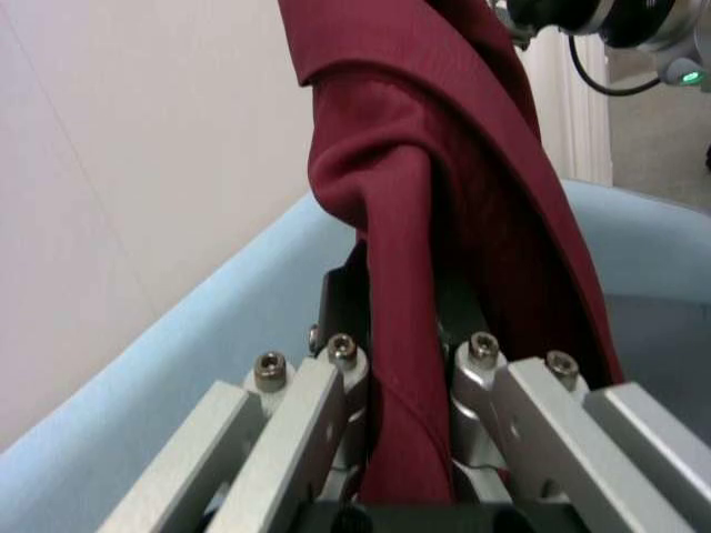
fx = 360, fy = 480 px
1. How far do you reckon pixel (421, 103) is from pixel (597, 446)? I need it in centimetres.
8.1 cm
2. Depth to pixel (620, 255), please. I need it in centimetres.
67.4 cm
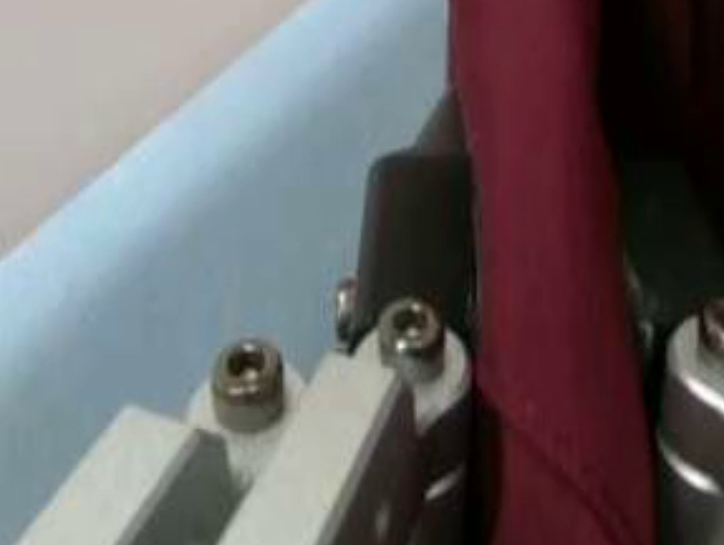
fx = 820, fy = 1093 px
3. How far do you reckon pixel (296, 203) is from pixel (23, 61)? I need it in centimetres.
24.5 cm
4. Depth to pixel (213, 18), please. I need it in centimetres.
80.8 cm
